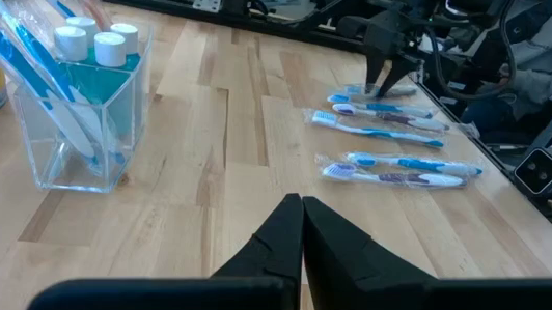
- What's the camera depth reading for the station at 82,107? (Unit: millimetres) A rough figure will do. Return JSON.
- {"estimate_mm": 226}
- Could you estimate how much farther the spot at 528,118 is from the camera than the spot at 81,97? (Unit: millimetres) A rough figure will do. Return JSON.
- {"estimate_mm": 1038}
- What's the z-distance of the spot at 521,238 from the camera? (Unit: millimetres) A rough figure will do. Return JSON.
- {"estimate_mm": 333}
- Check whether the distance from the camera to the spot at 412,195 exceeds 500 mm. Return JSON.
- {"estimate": false}
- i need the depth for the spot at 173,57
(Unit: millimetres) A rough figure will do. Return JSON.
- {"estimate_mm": 481}
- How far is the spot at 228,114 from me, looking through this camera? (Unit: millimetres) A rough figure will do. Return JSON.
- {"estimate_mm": 383}
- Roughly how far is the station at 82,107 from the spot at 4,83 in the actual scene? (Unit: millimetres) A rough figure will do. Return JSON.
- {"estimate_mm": 149}
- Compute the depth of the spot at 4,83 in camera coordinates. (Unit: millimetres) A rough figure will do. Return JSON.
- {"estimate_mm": 306}
